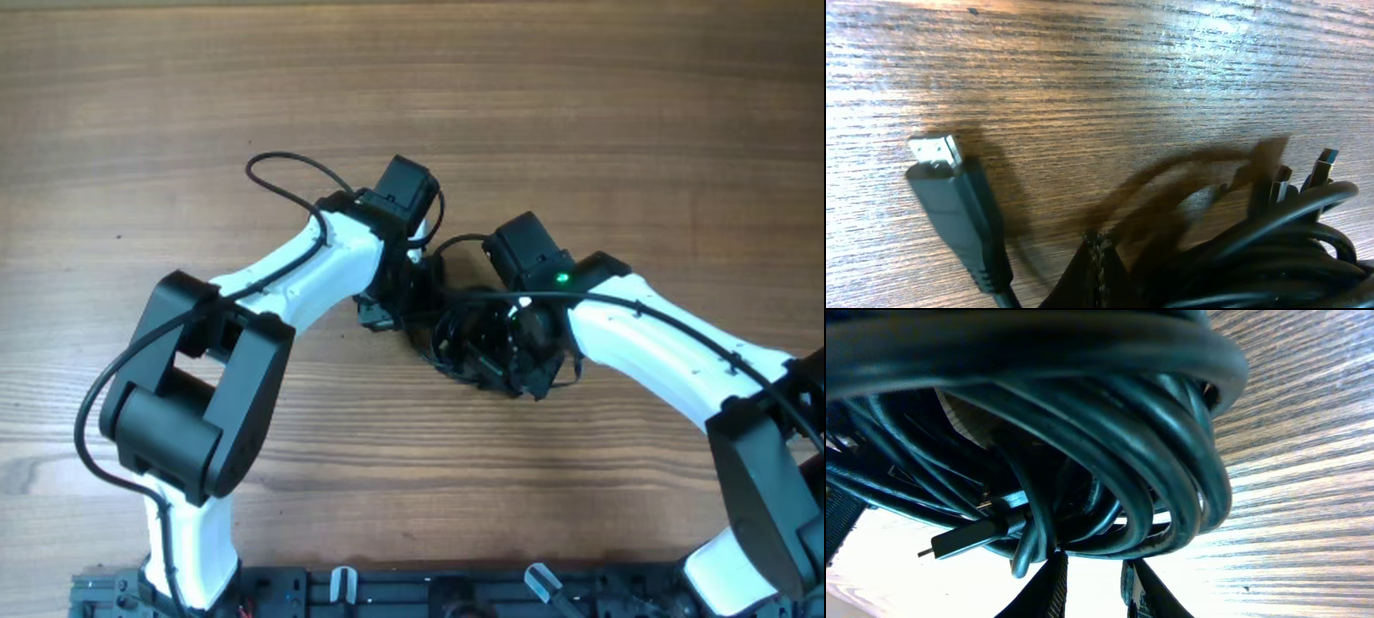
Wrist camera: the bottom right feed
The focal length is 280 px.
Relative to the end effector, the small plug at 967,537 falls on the left.
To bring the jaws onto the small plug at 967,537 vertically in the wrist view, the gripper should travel 0.011 metres up.
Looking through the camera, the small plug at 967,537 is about 0.090 metres away.
